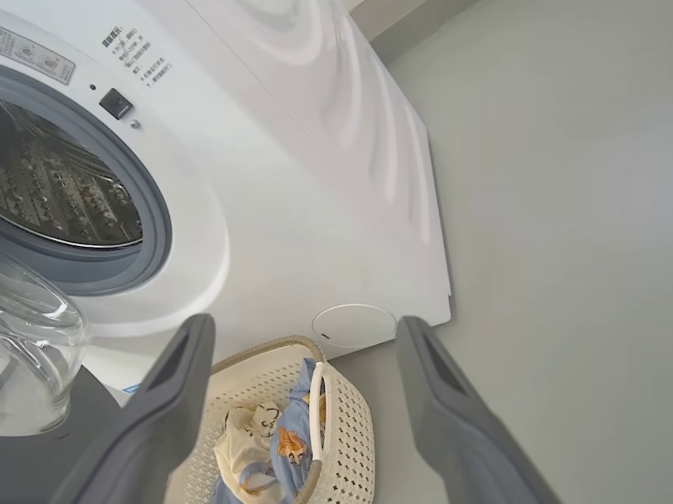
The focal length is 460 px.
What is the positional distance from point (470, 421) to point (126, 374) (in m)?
0.798

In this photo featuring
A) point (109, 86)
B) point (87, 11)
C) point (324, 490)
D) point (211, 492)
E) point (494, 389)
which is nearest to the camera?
point (87, 11)

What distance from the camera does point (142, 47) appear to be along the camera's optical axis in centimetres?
34.6

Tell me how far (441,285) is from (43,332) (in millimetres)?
463

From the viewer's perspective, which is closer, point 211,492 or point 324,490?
point 324,490

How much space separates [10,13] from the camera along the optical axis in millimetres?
328

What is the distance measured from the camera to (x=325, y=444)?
0.476 m

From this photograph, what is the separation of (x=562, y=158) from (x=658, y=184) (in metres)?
0.138

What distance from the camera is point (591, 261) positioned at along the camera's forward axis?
56.9cm

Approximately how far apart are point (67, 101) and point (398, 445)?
1.721 ft

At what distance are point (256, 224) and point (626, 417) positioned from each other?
0.407 m

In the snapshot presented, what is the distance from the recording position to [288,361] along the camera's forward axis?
0.622 m

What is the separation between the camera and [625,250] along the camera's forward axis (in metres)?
0.551

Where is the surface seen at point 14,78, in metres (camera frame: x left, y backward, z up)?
(0.279, -0.383, 0.152)

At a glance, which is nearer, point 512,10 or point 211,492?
point 211,492

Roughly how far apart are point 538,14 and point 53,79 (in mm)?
867

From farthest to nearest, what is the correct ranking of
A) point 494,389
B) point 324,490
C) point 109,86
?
1. point 494,389
2. point 324,490
3. point 109,86

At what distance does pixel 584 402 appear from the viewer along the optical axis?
480 mm

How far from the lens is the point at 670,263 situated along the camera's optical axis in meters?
0.513

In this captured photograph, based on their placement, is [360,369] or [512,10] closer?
[360,369]

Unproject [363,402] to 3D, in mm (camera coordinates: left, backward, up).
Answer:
(-35, -602, -200)

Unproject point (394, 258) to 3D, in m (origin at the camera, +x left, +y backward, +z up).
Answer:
(-0.063, -0.525, -0.008)

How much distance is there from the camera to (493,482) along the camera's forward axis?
6.9cm
